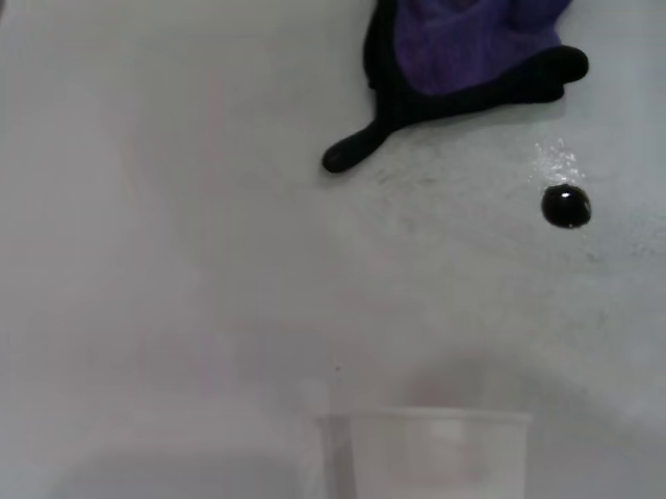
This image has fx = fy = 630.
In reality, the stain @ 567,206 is 0.024 meters wide.
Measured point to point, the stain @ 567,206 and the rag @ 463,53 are 0.103 meters apart.
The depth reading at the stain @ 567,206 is 0.330 meters.
